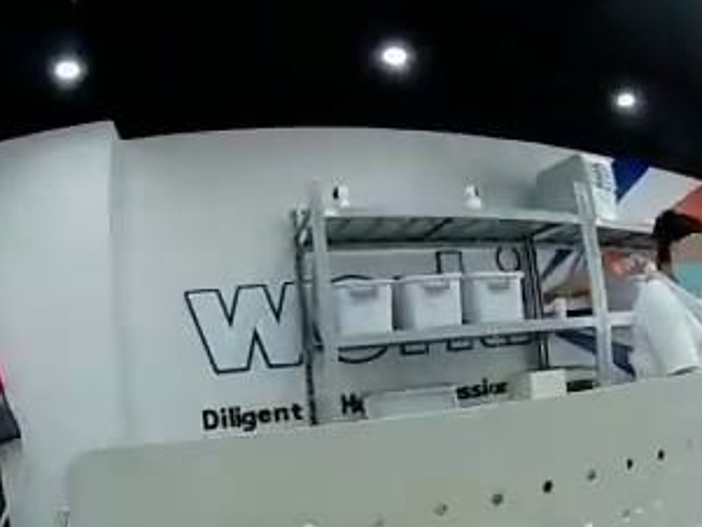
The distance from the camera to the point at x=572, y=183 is 255.8 cm.
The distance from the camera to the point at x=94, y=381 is 204.1 cm.
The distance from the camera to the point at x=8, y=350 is 196.4 cm.
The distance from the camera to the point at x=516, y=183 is 321.7 cm.
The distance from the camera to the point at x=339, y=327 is 210.6 cm.
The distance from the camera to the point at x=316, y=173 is 286.1 cm.
